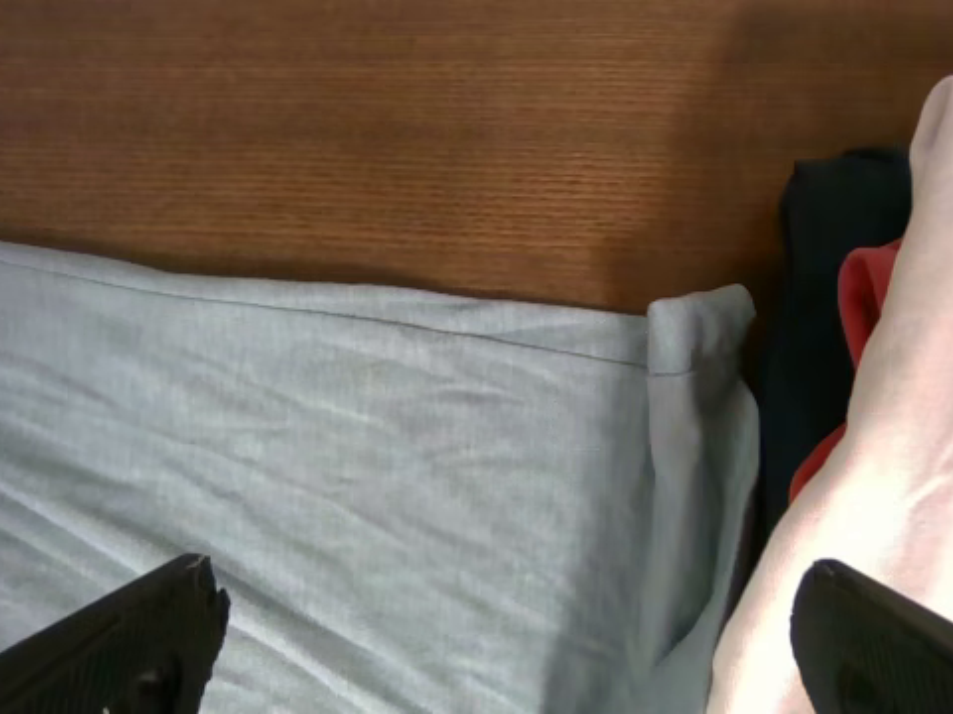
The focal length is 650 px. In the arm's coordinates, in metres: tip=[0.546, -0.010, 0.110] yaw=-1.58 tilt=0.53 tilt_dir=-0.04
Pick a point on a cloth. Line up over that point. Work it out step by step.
Cloth: pixel (453, 469)
Where the gripper would land: (502, 498)
Gap right in the picture ≈ -0.016 m
Gap up in the picture ≈ 0.009 m
Picture right, in the arm's axes = (cos(yaw), sin(yaw)) = (cos(-1.58), sin(-1.58)) = (-0.009, -1.000)
Picture up, in the arm's axes = (-sin(yaw), cos(yaw)) = (1.000, -0.009)
Move = gap right × picture right + gap up × picture up = -0.016 × (-0.009, -1.000) + 0.009 × (1.000, -0.009) = (0.009, 0.016) m
Goal = tip + move = (0.546, -0.010) + (0.009, 0.016) = (0.555, 0.006) m
Distance to move = √(0.009² + 0.016²) = 0.018 m
Lined up before the move (within 0.02 m)? 0.018 < 0.02, so yes
